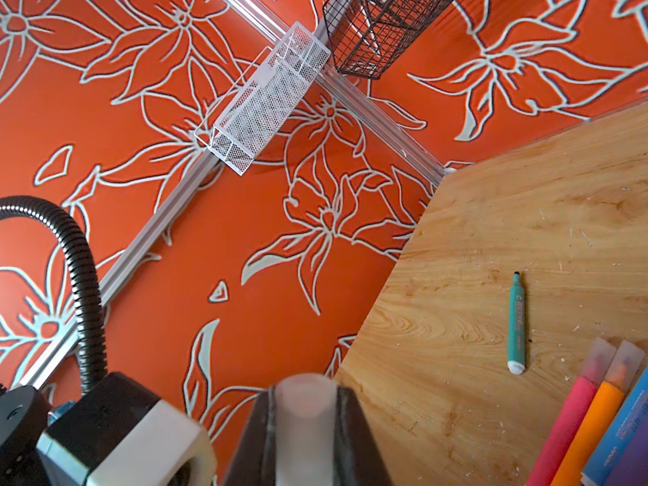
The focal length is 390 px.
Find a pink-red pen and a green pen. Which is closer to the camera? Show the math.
Pink-red pen: pixel (565, 428), depth ≈ 30.8 cm
Green pen: pixel (516, 323), depth ≈ 41.5 cm
Comparison: 30.8 < 41.5
Closer to the camera: pink-red pen
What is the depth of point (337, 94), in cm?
87.6
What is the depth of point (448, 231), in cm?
68.8
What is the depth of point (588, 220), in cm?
43.5
